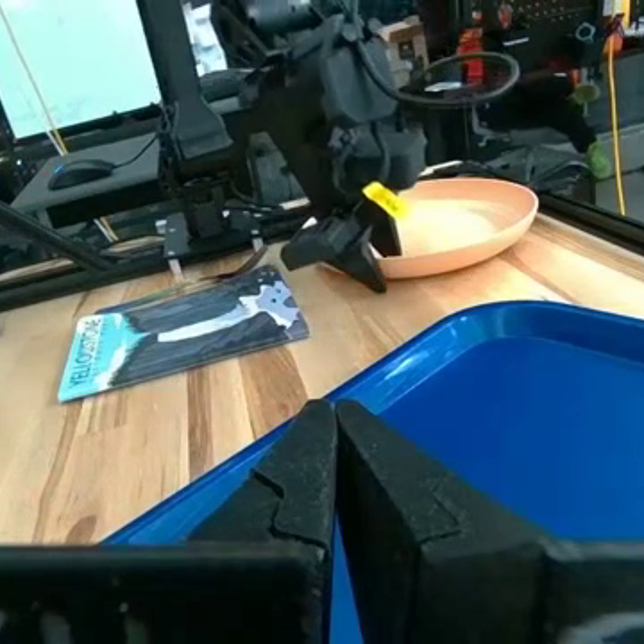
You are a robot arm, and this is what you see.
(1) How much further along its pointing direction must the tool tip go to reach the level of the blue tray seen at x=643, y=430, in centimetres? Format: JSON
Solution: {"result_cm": 18}
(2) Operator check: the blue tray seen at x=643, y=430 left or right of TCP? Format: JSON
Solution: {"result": "right"}
